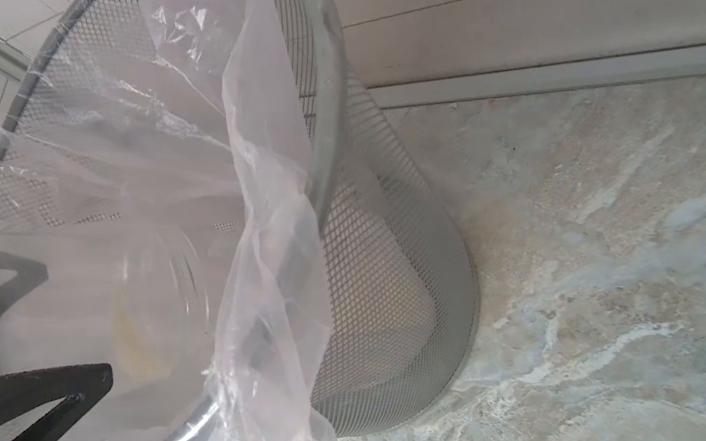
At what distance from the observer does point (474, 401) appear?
380 millimetres

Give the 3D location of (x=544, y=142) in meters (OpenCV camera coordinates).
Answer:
(0.138, -0.054, 0.420)

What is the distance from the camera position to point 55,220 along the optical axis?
0.273 meters

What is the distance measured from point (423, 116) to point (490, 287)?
159mm

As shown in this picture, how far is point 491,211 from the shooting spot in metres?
0.419

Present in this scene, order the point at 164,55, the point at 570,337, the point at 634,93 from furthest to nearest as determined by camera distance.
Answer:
the point at 634,93, the point at 570,337, the point at 164,55

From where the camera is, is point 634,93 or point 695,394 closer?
point 695,394

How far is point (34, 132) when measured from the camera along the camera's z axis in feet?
0.876

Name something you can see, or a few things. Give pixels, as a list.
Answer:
- clear liner (264,308)

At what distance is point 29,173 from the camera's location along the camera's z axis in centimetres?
26.6

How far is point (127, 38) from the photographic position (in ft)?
0.864

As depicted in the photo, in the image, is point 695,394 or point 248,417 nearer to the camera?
point 248,417

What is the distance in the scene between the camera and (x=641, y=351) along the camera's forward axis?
354 mm

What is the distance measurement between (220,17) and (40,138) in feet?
0.473

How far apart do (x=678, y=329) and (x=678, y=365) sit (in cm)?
2.0

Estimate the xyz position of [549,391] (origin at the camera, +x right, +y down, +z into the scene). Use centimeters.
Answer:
(12.6, 11.0, 36.4)

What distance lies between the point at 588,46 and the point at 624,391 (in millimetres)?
235

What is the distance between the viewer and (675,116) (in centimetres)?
39.0
